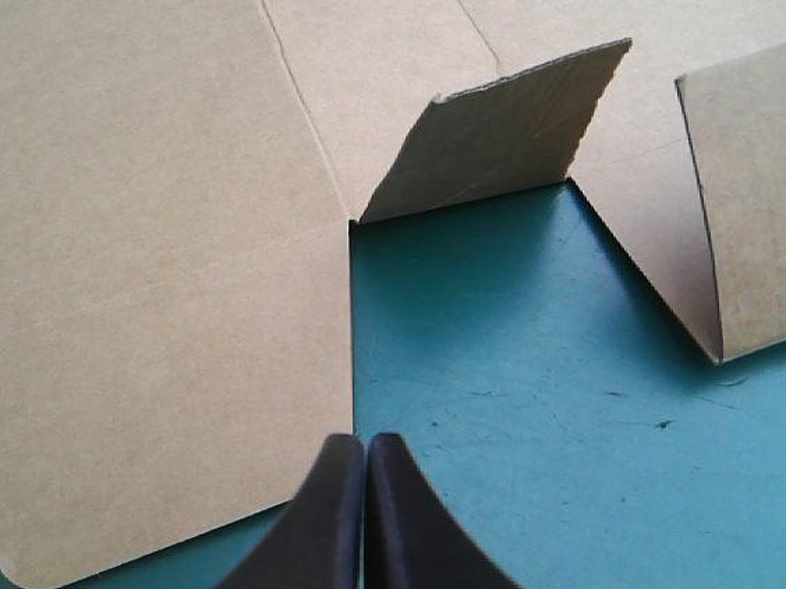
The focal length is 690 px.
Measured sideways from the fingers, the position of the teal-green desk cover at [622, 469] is nine centimetres to the right.
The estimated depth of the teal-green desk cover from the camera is twenty-four centimetres.
